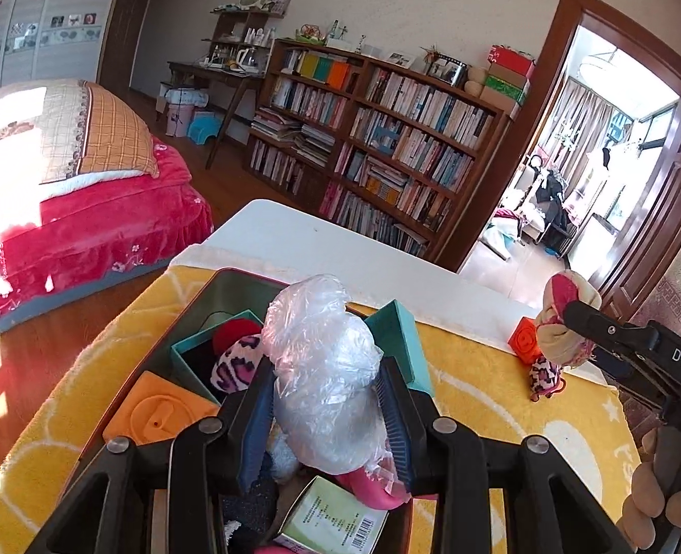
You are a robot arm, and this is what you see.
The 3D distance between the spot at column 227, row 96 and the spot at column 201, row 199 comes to 6.4ft.
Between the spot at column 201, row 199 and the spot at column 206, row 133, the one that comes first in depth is the spot at column 201, row 199.
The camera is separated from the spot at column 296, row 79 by 6.0ft.
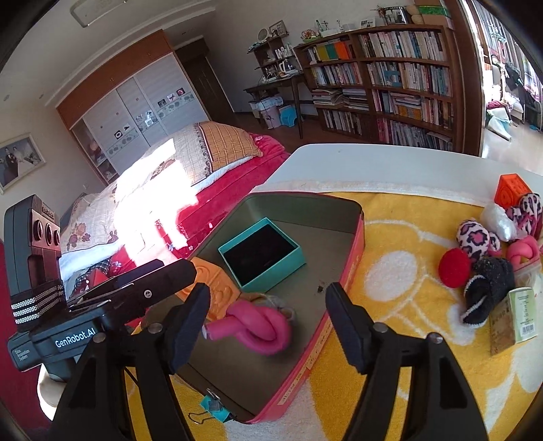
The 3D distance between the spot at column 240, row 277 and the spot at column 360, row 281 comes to 0.5ft.
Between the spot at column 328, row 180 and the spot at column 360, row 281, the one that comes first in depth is the spot at column 360, row 281.
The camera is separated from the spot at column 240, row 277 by 0.8ft.
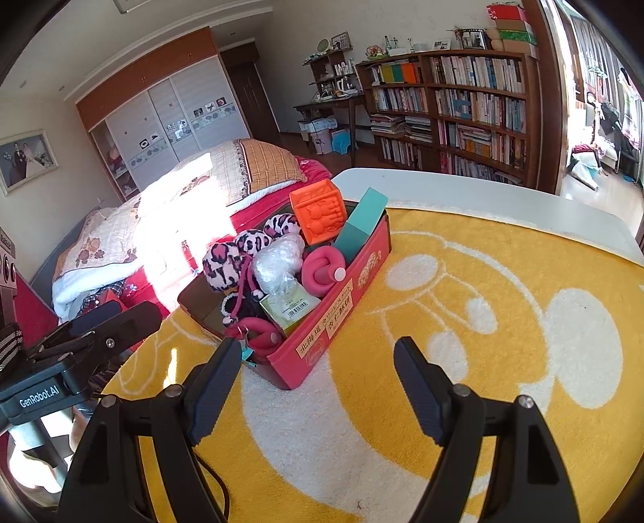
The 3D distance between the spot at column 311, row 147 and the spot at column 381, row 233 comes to 11.0ft.
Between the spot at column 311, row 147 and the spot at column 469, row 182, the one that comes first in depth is the spot at column 469, row 182.
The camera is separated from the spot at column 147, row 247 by 3.8ft.
